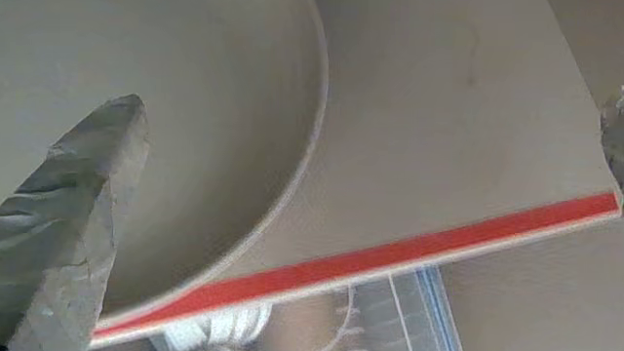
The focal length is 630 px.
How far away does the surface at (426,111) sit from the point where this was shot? The camera is 0.269 m from the surface at (426,111).
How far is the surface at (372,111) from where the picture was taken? About 0.267 m.
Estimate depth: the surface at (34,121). The camera is 0.246 m from the surface at (34,121).
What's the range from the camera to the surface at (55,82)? Roughly 0.254 m from the viewpoint.
